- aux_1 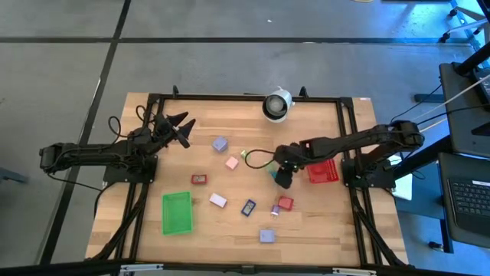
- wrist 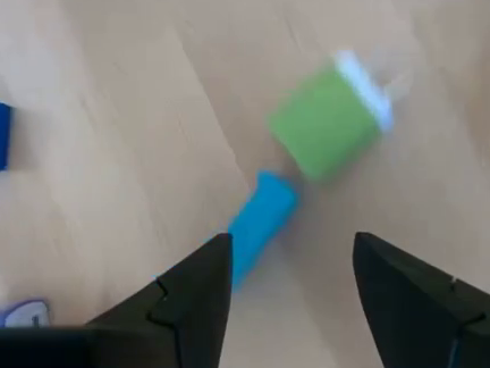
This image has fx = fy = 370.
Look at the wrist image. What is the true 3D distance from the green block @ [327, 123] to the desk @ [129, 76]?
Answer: approximately 4 inches
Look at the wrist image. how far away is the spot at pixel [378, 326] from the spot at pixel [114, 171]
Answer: approximately 6 inches
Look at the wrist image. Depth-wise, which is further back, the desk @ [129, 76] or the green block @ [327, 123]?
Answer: the desk
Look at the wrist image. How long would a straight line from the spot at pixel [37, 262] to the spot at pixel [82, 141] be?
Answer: approximately 3 inches
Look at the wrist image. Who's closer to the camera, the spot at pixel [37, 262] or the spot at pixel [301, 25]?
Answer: the spot at pixel [301, 25]
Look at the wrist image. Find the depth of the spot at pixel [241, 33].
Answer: approximately 7 inches
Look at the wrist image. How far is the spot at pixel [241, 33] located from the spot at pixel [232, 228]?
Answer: approximately 3 inches
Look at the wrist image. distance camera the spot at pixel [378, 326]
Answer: approximately 3 inches
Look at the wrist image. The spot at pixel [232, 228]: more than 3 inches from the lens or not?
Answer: yes
